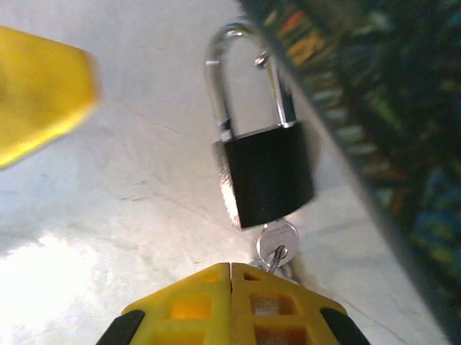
For the fingers to point straight at the padlock @ (266, 183), how much horizontal and vertical travel is needed? Measure in centimeters. Count left and up as positive. -> [-1.1, +2.9]
how far do I still have to push forward to be even with the padlock @ (266, 183)
Measure in centimeters. -> 1.2
